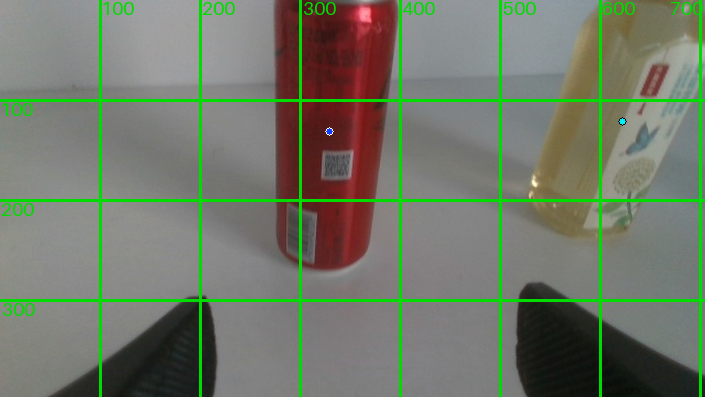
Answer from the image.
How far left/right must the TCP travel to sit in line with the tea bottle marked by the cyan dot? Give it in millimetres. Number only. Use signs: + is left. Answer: -153
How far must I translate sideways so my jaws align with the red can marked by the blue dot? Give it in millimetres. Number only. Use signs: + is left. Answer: +14
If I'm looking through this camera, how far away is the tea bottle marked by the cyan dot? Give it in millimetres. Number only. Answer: 291
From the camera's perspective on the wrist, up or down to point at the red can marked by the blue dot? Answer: up
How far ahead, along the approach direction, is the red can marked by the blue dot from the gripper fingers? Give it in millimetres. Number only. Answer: 120
